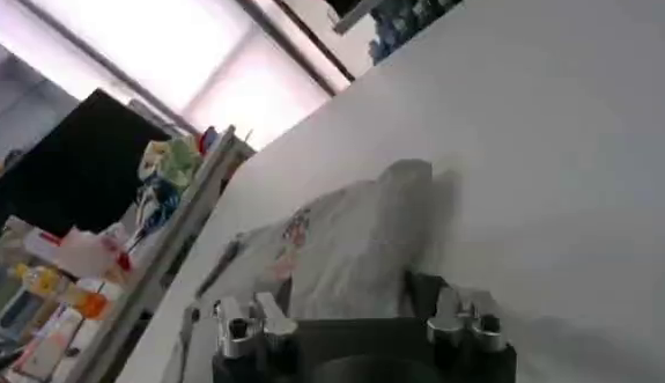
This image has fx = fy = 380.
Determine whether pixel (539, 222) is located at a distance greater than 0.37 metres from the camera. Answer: No
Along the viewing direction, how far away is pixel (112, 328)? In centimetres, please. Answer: About 86.6 centimetres
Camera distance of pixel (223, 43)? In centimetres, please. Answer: About 231.0 centimetres
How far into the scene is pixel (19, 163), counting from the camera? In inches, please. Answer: About 52.8 inches
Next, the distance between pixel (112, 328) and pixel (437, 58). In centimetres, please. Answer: About 89.0 centimetres
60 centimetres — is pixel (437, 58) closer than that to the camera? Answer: Yes
